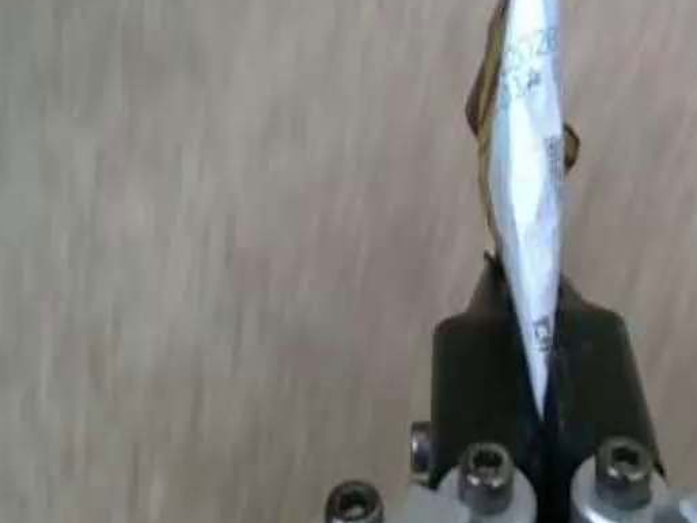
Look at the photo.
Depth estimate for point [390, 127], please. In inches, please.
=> 7.8 in
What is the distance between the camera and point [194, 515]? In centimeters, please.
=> 16.4 cm
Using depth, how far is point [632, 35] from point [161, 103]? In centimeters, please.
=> 14.5 cm
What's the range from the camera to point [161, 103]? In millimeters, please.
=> 208 mm
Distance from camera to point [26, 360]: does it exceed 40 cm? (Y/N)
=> N
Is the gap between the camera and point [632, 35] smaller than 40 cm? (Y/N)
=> Y
